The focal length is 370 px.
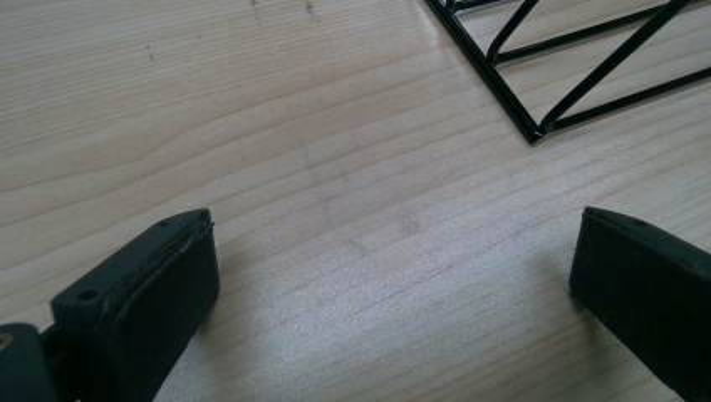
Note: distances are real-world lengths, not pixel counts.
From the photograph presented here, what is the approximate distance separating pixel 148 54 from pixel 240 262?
0.309ft

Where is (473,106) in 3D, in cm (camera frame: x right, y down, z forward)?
(4.1, -3.3, 12.6)

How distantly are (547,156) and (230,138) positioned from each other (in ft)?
0.341

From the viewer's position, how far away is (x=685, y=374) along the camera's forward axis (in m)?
0.061

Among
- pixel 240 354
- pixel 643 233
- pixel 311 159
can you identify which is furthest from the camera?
pixel 311 159

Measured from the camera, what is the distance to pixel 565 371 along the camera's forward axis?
90 mm

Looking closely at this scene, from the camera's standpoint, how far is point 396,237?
106 millimetres

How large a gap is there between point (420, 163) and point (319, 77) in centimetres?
5.0

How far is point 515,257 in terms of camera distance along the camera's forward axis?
102 mm

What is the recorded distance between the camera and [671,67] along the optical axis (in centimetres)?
13.2

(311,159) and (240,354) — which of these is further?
(311,159)

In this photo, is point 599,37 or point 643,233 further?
point 599,37

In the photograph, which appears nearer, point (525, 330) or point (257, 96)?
point (525, 330)

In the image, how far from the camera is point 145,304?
0.061 m

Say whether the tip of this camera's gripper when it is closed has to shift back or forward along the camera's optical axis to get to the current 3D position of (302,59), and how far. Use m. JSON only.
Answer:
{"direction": "forward", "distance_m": 0.023}

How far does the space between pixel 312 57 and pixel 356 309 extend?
9.3 cm

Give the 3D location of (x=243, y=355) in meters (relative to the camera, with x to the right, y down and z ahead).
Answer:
(-0.029, 0.040, 0.093)

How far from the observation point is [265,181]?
0.375 ft

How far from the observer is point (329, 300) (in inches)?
3.88

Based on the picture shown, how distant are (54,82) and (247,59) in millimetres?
71

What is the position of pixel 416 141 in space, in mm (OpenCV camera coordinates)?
(20, -20, 120)

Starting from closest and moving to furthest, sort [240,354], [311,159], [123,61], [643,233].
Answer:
1. [643,233]
2. [240,354]
3. [311,159]
4. [123,61]

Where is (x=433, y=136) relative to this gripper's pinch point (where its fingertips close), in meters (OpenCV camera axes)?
(0.016, -0.029, 0.007)

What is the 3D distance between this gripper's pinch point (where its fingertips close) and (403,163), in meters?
0.021

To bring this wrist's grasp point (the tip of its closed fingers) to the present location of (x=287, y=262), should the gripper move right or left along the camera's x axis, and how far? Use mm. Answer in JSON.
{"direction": "left", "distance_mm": 29}

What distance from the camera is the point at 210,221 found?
0.083 metres
